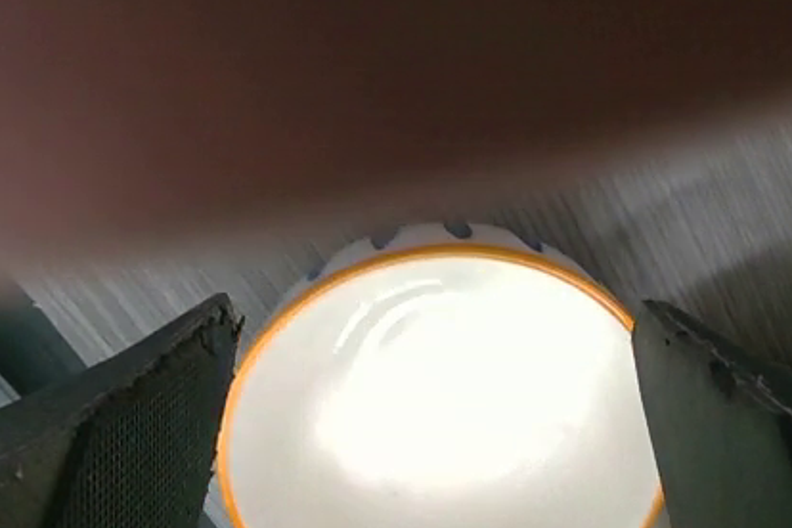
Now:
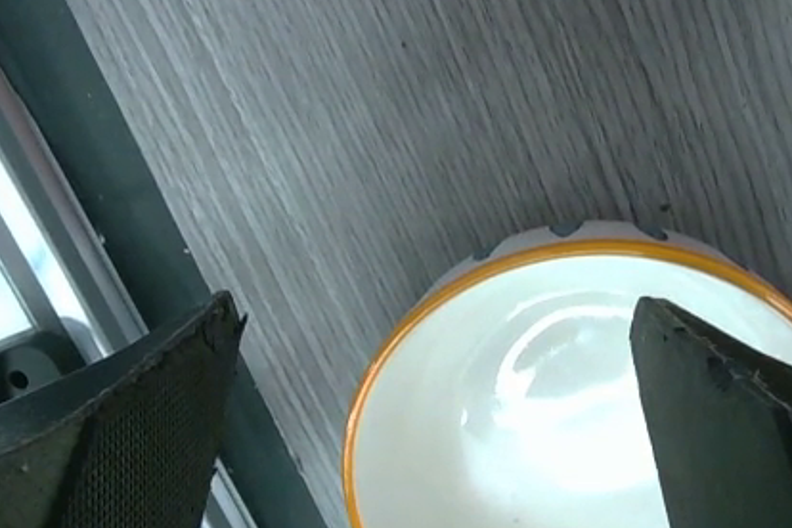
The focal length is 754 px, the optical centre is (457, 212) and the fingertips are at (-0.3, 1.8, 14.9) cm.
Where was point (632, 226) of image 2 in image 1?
[442, 227]
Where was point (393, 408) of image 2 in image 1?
[261, 417]
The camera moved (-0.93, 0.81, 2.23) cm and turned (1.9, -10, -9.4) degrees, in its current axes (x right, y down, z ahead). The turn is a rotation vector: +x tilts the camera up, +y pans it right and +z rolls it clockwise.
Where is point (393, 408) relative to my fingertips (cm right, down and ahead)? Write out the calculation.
Same point in image 1: (261, 417)
Lens distortion: small
With the camera's turn undone = (261, 417) rotated by (-1.9, 10, 9.4) degrees = (363, 413)
Shift in x = 363 − 393 = -30 px
Pixels from centre = 363 − 457 = -94 px
Depth = (focal length × move right − pixels from centre × move ahead) ÷ shift = (754 × (-0.93) − (-94) × 2.23) ÷ (-30) = (-701.22 − (-209.62)) ÷ (-30) = -491.6 ÷ (-30) = 16.4 cm
Right of the camera = (x − centre x) × depth ÷ focal length = (393 − 457) × 16.4 ÷ 754 = -1.4 cm
Down from the camera = (y − centre y) × depth ÷ focal length = (408 − 212) × 16.4 ÷ 754 = 4.3 cm
From the fingertips = (right, down, depth) − fingertips = (-1.4, 4.3, 16.4) − (-0.3, 1.8, 14.9) = (-1.1, 2.5, 1.5) cm
Between the fingers? no
